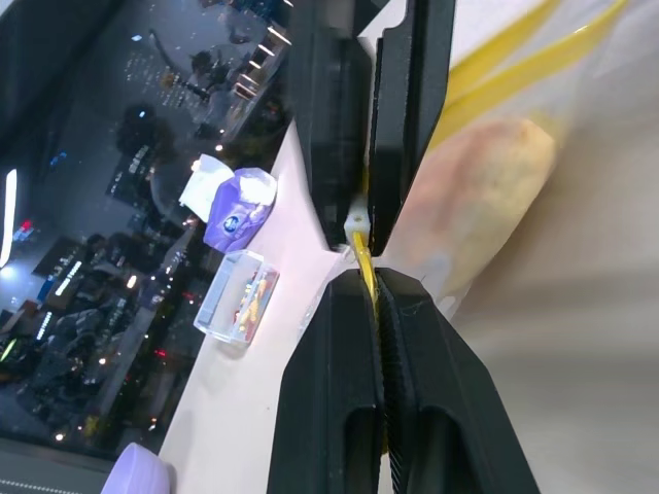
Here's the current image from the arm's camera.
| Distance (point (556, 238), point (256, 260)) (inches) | 12.7 |
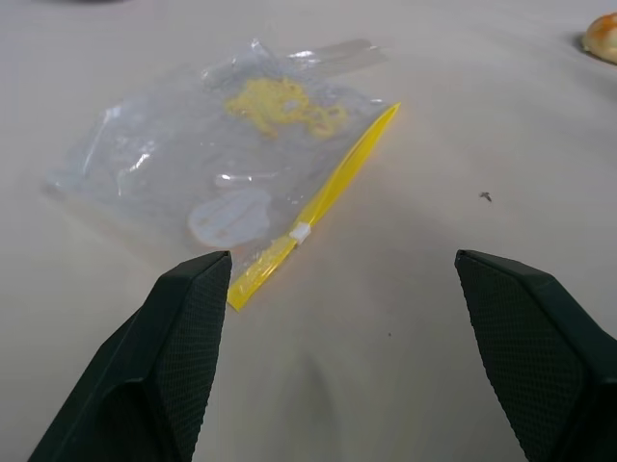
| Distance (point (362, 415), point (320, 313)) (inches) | 1.7 |
